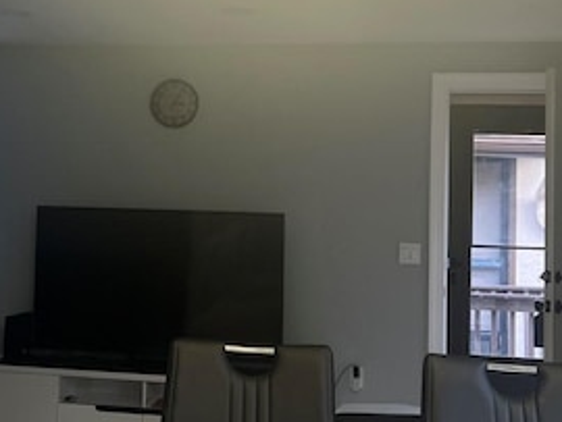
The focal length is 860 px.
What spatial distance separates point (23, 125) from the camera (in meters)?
5.64

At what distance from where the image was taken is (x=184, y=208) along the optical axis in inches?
219

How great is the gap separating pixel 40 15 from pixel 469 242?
414 cm

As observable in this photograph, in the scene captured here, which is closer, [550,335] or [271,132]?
[550,335]

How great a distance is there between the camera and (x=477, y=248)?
7671 mm

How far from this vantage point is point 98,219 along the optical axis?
209 inches

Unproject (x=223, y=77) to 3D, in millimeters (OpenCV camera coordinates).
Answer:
(-378, -876, 5580)

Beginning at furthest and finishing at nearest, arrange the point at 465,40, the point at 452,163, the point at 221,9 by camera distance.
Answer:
the point at 452,163 → the point at 465,40 → the point at 221,9

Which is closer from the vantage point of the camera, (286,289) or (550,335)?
(550,335)

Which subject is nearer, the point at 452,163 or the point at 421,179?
the point at 421,179

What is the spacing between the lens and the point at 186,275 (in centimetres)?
525

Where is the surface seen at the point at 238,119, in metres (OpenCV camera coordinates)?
(-0.28, -0.60, 5.57)

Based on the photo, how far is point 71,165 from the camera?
562 cm

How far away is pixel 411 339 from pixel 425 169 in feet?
3.46

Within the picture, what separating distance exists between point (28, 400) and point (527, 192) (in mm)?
4794

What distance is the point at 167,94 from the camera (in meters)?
5.57

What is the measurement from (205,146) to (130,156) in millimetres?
507

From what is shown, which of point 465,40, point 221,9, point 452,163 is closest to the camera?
point 221,9

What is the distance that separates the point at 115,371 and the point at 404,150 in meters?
2.25

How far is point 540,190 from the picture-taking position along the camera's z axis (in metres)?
7.80

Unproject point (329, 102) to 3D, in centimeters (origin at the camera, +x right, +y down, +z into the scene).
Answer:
(31, -70, 554)

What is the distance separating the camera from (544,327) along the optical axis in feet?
15.4

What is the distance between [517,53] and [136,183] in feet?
8.34
